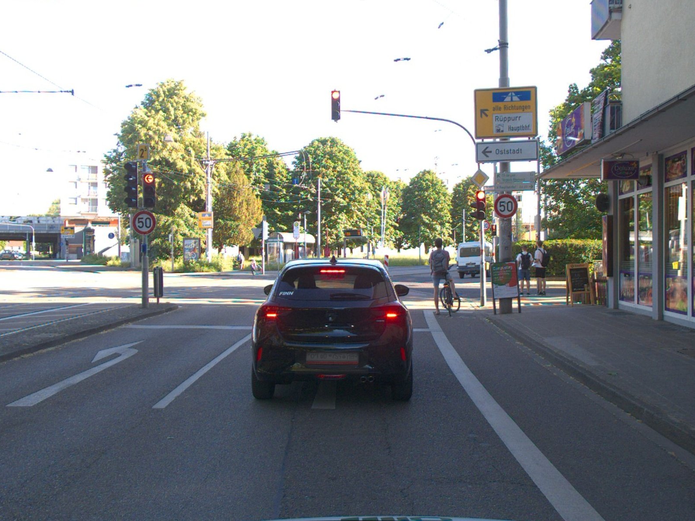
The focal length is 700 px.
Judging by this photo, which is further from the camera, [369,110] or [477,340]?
[369,110]

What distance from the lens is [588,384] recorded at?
8404 millimetres

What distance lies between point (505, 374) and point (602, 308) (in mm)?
8556

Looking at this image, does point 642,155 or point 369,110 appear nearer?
point 642,155

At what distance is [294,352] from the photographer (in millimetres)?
6882

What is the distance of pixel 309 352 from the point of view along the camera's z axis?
22.6 feet

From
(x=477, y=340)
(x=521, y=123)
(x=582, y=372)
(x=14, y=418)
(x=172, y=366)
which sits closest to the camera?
(x=14, y=418)

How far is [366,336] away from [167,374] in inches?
122

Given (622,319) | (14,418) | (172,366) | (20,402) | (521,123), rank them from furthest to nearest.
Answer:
1. (521,123)
2. (622,319)
3. (172,366)
4. (20,402)
5. (14,418)

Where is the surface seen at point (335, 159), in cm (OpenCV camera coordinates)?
(-122, -1045, 7569)

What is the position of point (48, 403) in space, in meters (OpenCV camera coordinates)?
(-2.97, 1.36, 7.03)

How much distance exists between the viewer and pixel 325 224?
7536cm

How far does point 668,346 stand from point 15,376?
8.73m

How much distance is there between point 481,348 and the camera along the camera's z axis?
1121cm

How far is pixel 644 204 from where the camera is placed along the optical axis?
1522 cm

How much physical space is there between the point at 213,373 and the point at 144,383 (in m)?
1.02

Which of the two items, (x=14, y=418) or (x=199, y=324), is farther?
(x=199, y=324)

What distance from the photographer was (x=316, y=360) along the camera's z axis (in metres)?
6.86

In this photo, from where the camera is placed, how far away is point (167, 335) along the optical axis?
42.2ft

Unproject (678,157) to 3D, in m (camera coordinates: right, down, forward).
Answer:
(6.14, -1.82, 12.89)

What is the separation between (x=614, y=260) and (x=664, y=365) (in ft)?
28.2

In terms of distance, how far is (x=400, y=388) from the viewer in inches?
282

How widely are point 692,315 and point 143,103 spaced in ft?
182
